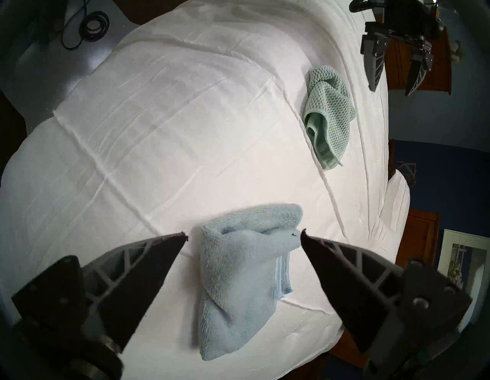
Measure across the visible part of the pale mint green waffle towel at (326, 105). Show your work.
Real size ~ 14.4 cm
Endpoints: (314, 67), (342, 156)
Apparent size = sqrt((342 - 314)**2 + (156 - 67)**2) = 93 px
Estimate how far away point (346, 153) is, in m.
0.41
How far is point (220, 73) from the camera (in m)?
0.21
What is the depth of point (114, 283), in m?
0.06
